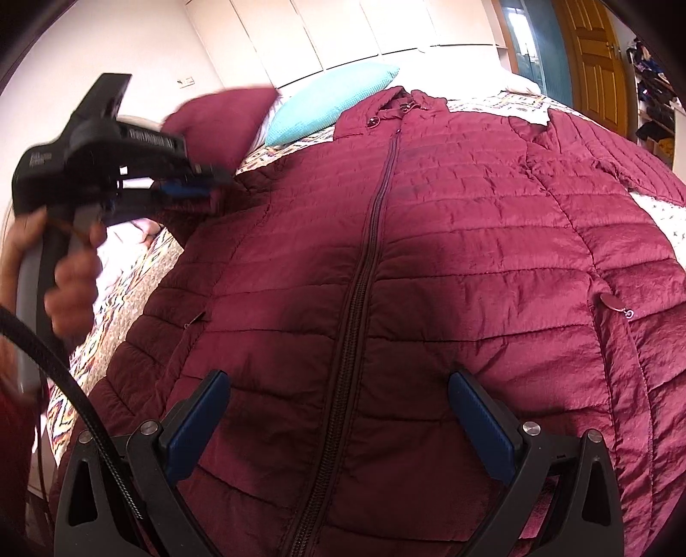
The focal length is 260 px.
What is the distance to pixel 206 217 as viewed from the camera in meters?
0.302

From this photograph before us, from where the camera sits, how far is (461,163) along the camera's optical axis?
0.658 feet

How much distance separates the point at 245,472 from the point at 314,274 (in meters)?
0.124

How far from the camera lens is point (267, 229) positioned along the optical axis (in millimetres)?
229

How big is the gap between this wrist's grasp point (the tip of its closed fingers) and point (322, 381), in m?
0.012

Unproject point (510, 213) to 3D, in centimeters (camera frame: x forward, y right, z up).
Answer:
(13.8, 10.9, 5.3)

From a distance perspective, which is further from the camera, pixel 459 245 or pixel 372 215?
pixel 372 215

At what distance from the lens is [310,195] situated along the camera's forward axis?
0.250 m

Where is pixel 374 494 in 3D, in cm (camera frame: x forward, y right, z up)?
(8.2, 1.4, -7.9)

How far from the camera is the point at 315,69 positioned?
1.420 meters

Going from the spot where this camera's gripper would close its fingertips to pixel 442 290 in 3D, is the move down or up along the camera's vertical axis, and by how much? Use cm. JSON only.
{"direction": "up", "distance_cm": 3.9}

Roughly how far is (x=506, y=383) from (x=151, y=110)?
191.8 cm

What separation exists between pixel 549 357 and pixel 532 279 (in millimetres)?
40

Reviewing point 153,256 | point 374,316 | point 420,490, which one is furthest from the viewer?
point 153,256

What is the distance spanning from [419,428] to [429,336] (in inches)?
1.68

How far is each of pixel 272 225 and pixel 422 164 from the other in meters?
0.153

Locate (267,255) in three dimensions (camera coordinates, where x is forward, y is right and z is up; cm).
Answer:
(20.0, -5.7, 3.1)

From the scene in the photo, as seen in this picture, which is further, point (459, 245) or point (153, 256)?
point (153, 256)

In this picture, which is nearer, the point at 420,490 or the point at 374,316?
the point at 420,490

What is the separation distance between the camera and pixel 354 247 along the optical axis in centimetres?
17.3

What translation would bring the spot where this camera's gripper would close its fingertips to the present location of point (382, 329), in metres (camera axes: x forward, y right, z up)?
(0.000, 0.020, 0.020)

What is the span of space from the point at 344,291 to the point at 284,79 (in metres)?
2.182

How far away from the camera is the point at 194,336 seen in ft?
0.583

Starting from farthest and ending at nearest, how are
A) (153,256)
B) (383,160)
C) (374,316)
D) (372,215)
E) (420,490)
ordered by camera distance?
(153,256), (383,160), (372,215), (374,316), (420,490)

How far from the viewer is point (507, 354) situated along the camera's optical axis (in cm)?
9.6

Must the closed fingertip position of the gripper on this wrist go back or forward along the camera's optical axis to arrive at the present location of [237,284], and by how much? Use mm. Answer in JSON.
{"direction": "forward", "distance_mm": 61}

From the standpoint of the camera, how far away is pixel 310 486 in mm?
91
